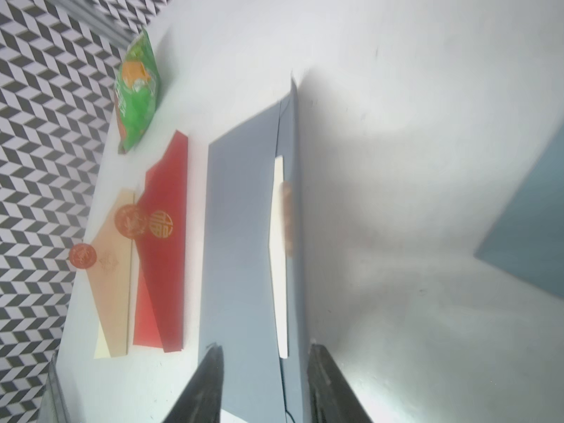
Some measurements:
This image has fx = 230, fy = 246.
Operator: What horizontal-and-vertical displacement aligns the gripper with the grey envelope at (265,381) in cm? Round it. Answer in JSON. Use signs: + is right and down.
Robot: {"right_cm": 1, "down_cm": 7}
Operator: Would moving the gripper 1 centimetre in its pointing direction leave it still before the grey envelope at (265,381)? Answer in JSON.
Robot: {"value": true}
